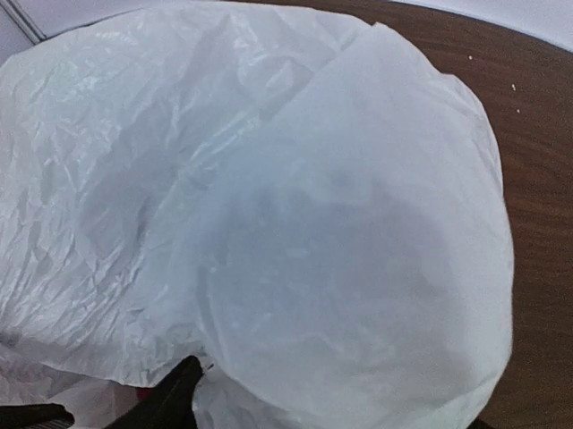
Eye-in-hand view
What's the distance to the spot at pixel (x=164, y=65) from the camera position? (in m) Digits only.
0.189
What's the distance to the spot at pixel (x=480, y=89) from the camera position? (in m) Digits only.
0.252
What's the distance to the spot at pixel (x=522, y=214) from the camera position? (in m) Digits only.
0.204
